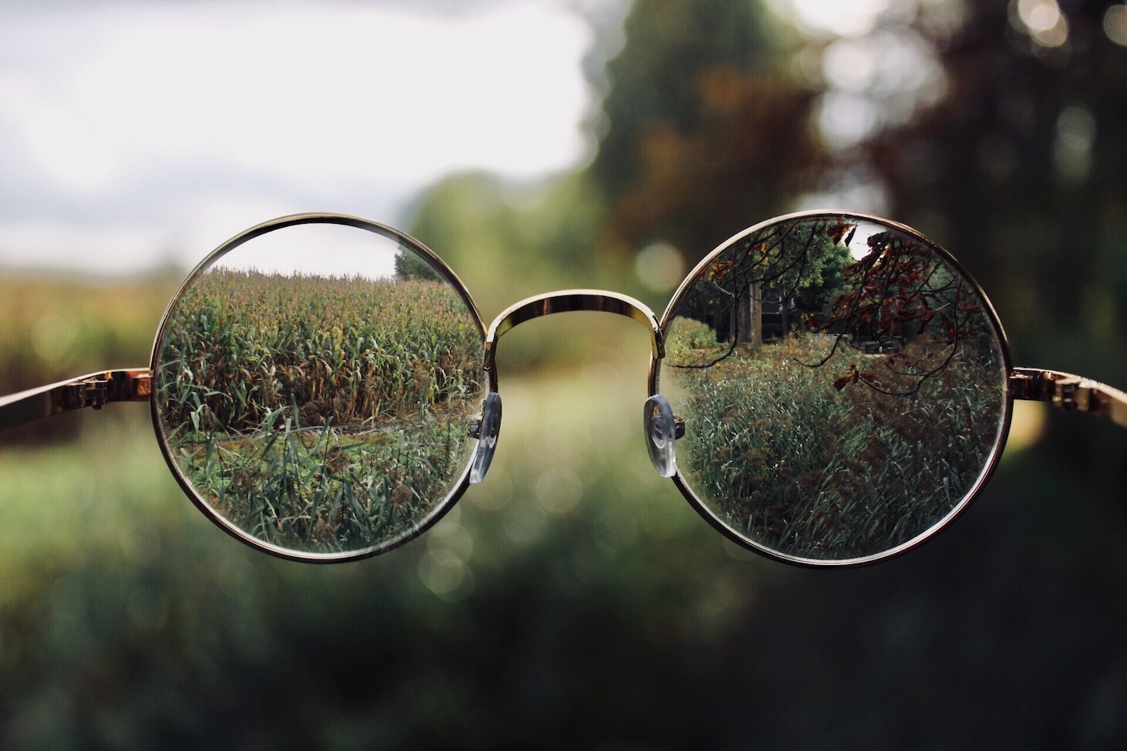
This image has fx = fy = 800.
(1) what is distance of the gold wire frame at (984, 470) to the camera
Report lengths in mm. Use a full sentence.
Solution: From the viewpoint of this photo, the gold wire frame at (984, 470) is 111 mm away.
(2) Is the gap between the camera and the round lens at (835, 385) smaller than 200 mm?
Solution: Yes.
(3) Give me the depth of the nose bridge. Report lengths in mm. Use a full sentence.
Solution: The nose bridge lies at roughly 112 mm from the camera.
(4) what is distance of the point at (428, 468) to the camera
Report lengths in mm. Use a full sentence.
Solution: The depth of the point at (428, 468) is 114 mm.
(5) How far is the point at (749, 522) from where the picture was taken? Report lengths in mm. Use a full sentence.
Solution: The point at (749, 522) sits 118 mm from the camera.
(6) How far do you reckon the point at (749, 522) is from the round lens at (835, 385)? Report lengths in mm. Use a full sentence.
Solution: Measured in 3D, the distance from the point at (749, 522) to the round lens at (835, 385) is 24 mm.
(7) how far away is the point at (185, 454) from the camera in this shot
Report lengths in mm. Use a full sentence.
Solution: Along the camera's viewing axis, the point at (185, 454) is 110 mm out.
